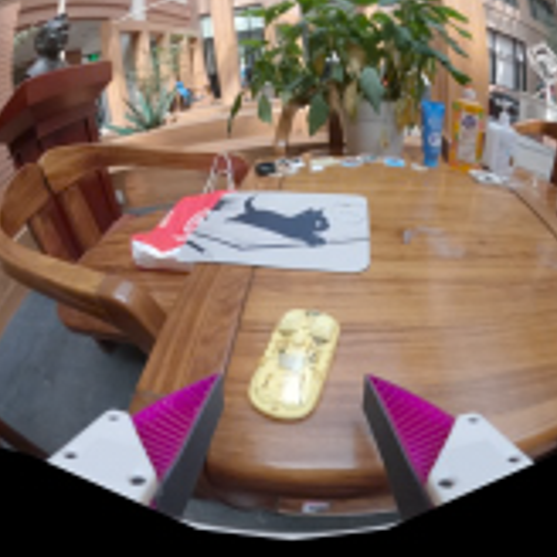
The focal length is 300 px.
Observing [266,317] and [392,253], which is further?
[392,253]

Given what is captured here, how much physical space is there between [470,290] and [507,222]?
0.739 ft

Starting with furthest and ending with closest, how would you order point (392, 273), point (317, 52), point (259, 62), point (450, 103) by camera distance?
point (450, 103), point (259, 62), point (317, 52), point (392, 273)

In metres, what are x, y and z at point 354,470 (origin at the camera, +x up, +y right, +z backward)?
(-0.135, 0.051, -0.171)

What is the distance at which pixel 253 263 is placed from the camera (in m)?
0.36

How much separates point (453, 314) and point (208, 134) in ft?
7.17

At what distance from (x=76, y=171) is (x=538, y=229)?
1202 mm

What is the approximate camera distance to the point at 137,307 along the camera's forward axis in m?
0.38

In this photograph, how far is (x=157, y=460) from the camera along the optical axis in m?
0.08

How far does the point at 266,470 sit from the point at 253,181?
1.693ft

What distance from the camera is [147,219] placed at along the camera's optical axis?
3.028ft

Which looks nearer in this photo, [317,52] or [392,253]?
[392,253]

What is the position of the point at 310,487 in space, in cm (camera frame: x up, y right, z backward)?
(-15.0, 2.1, -17.3)

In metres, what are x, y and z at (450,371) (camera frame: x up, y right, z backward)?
(-0.082, 0.147, -0.216)

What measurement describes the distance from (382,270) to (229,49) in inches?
191.70

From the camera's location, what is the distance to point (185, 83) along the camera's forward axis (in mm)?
5350

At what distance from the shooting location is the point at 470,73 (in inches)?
44.12

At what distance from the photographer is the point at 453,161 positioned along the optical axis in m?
0.58

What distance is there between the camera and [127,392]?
840 mm

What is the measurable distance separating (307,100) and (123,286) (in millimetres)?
1140

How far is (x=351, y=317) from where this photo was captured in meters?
0.28

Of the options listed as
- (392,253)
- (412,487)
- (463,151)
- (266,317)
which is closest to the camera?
(412,487)

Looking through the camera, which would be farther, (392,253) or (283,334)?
(392,253)
